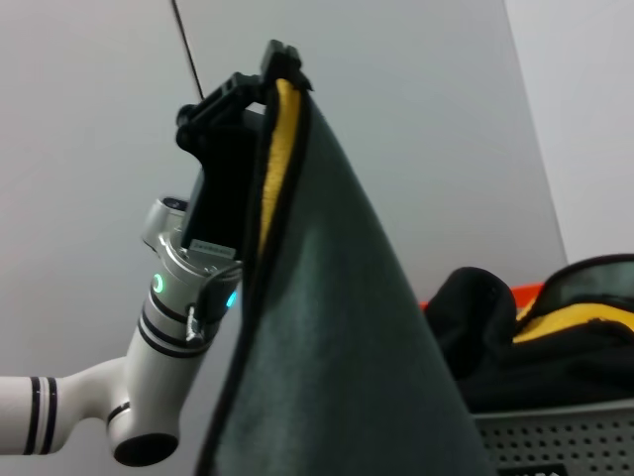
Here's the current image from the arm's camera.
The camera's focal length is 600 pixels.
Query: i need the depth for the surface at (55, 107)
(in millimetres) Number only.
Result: 702
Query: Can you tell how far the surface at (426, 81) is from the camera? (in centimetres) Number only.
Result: 73.0
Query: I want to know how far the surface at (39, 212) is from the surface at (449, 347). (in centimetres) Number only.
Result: 50.1
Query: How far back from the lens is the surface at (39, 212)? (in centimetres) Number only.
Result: 70.8
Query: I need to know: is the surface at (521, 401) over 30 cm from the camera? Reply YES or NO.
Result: YES
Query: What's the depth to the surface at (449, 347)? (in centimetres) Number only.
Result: 48.8
